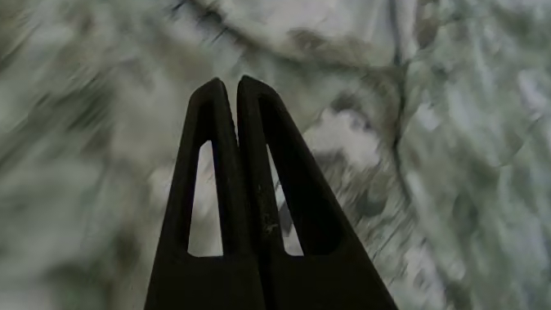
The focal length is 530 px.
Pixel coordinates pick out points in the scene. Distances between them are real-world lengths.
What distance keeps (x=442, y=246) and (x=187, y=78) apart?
7.94 inches

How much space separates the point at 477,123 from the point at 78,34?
0.301 meters

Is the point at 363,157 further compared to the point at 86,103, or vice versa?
the point at 363,157

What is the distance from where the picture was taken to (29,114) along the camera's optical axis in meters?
0.257

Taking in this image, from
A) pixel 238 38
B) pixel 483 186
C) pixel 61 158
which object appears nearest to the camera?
pixel 61 158

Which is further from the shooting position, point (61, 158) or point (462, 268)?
point (462, 268)

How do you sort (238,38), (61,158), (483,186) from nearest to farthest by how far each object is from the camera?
(61,158) < (238,38) < (483,186)

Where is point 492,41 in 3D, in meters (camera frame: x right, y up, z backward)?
(0.173, 0.093, -0.456)

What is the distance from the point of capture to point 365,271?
84 mm

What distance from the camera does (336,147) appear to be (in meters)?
0.344

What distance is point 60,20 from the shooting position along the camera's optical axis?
10.95 inches

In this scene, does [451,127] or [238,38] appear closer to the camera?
[238,38]

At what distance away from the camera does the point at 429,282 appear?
0.360 meters

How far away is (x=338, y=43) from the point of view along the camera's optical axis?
368mm

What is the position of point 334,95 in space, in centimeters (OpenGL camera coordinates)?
(3.8, 4.0, -35.6)

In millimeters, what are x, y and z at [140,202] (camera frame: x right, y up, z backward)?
(-71, -25, -271)

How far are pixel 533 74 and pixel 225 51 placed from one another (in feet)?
0.925

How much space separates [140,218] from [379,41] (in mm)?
218

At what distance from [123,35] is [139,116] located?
52 millimetres

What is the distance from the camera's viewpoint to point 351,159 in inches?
13.64

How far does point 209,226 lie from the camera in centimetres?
28.5

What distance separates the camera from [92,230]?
249 mm

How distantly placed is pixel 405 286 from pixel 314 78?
0.142 meters
